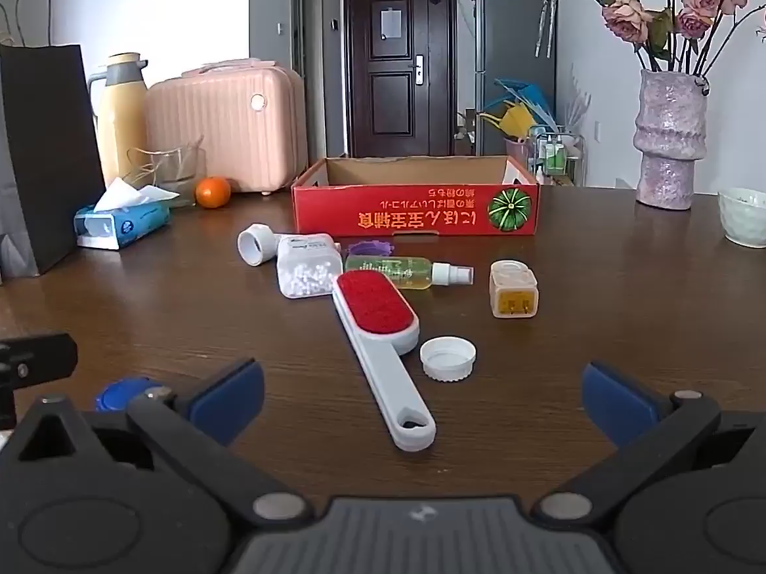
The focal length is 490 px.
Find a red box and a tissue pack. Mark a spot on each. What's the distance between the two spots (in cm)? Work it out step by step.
Red box: at (447, 196), depth ≈ 63.2 cm
Tissue pack: at (111, 228), depth ≈ 60.2 cm
Difference across the image ≈ 48.3 cm
Depth difference = 63.2 − 60.2 = 3.0 cm
Straight-line distance = √(difference across the image² + depth difference²) = √(48.3² + 3.0²) = 48.4 cm
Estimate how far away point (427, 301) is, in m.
0.48
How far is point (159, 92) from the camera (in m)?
0.80
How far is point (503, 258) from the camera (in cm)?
58.3
